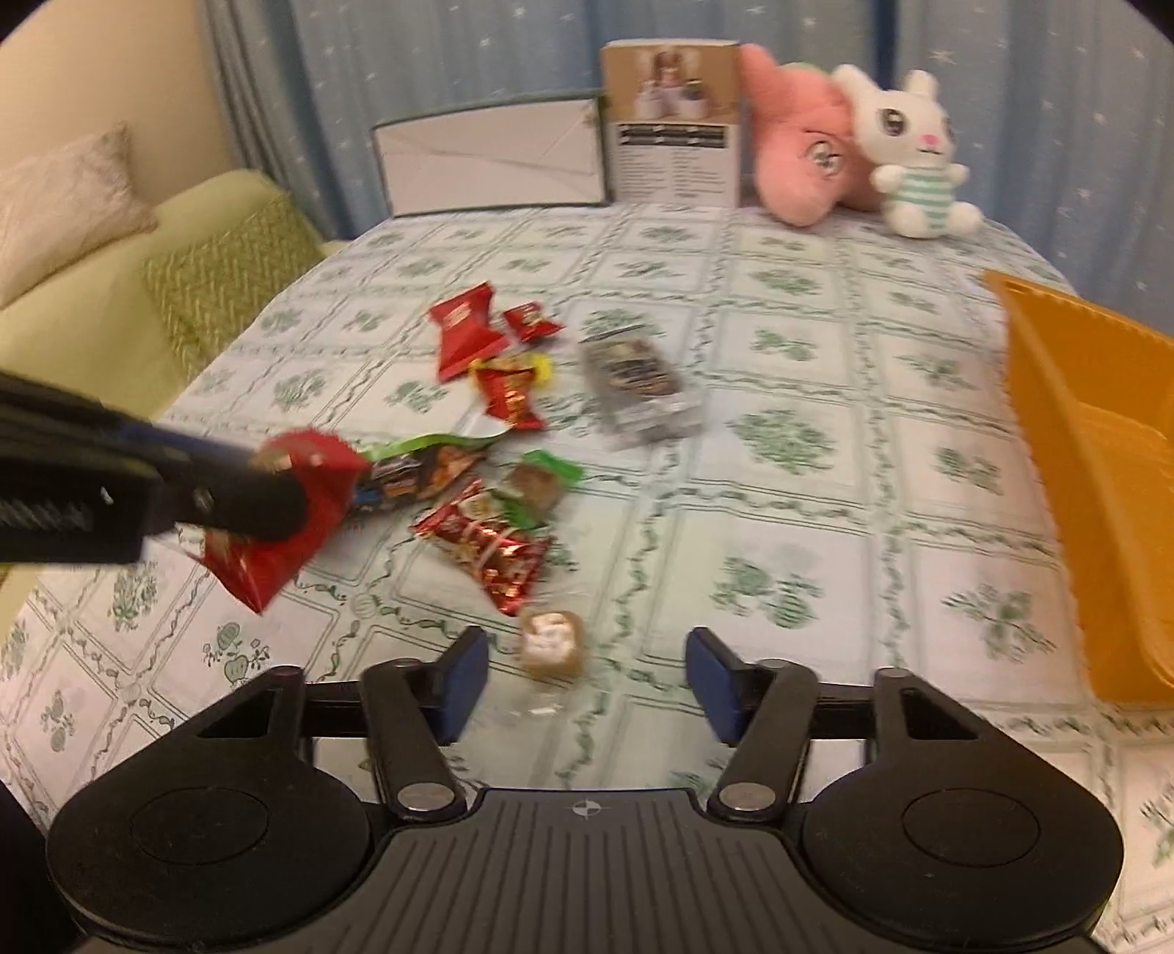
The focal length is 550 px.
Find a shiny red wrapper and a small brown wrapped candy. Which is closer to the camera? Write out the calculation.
Shiny red wrapper: at (489, 551), depth ≈ 20.4 cm
Small brown wrapped candy: at (552, 646), depth ≈ 17.6 cm
Comparison: 17.6 < 20.4
Closer: small brown wrapped candy
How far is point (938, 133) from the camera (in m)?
0.348
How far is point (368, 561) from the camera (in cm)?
22.3
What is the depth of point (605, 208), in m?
0.507
